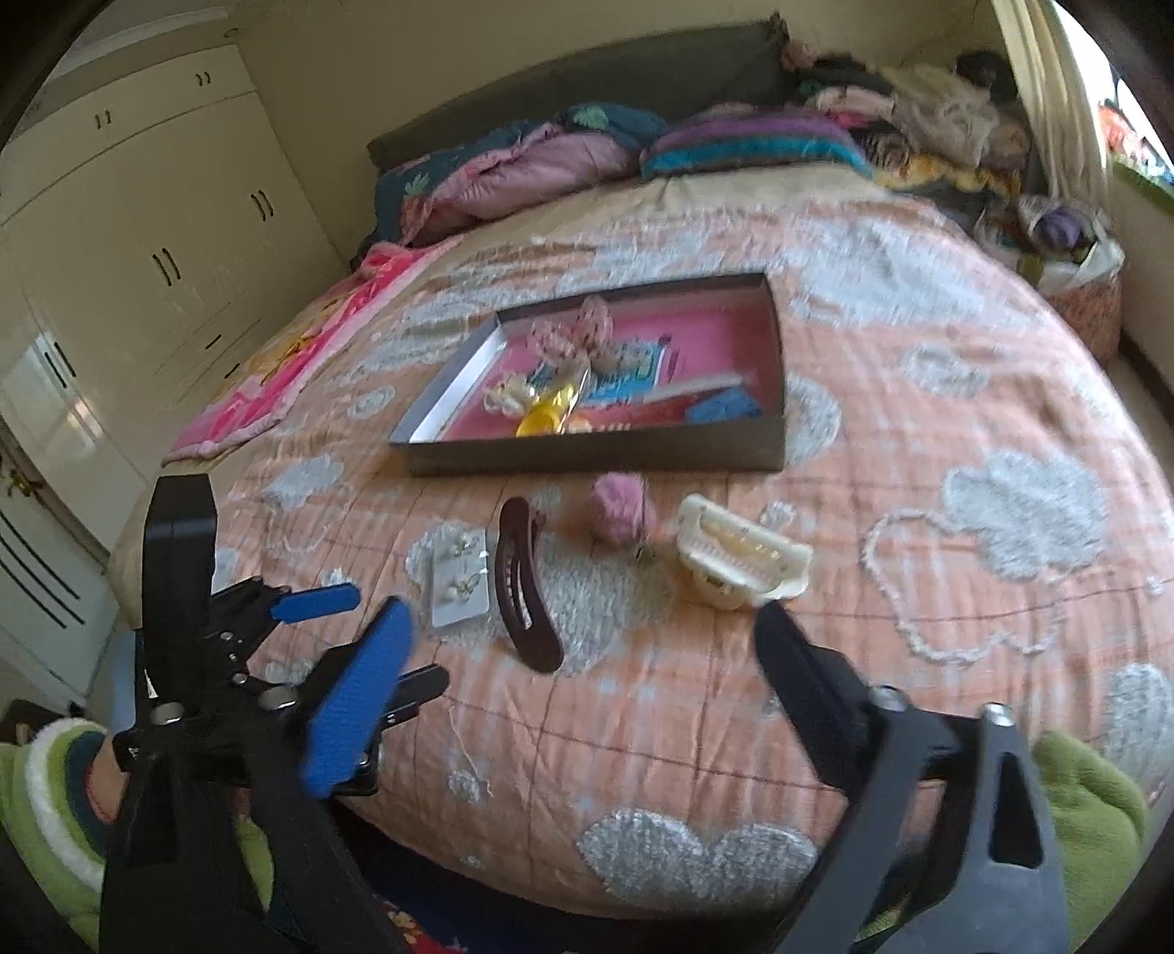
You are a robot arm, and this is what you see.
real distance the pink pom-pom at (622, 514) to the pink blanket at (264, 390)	859 millimetres
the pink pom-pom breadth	35 millimetres
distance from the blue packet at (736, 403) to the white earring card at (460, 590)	202 millimetres
